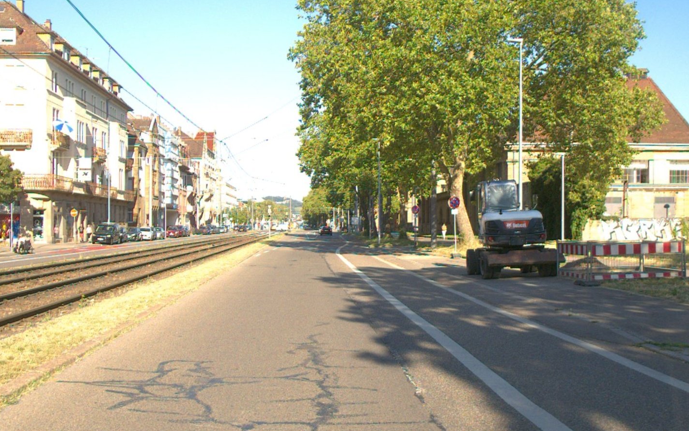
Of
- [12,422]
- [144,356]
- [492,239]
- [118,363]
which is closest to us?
[12,422]

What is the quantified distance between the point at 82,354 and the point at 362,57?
32515 millimetres

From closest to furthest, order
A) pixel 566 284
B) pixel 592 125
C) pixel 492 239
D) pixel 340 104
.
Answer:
pixel 566 284
pixel 492 239
pixel 592 125
pixel 340 104

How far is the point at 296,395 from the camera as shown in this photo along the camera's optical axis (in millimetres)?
7142

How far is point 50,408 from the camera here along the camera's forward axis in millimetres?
6328

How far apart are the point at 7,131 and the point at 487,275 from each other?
5411 cm

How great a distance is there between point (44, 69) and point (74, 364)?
6400cm

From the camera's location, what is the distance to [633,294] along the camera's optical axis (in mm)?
17565

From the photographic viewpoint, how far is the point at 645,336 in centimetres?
1201

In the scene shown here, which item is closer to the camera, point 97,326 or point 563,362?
point 563,362

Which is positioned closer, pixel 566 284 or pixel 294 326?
pixel 294 326

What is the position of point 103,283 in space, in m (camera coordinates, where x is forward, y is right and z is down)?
(20.98, -6.53, 1.76)

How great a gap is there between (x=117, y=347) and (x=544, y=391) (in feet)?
16.8

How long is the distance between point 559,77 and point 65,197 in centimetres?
4910

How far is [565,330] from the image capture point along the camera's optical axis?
41.4 ft

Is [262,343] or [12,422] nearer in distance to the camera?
[12,422]

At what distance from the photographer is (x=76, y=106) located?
72437 millimetres

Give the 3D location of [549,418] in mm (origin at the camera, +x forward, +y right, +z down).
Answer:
(6574, 1709, 1610)

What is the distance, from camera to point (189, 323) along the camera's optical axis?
11.9 m

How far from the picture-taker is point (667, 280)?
19894 mm

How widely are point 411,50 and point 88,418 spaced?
95.4 feet

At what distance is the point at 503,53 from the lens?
3431cm

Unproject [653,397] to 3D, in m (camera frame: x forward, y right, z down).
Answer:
(7.53, 2.94, 1.65)
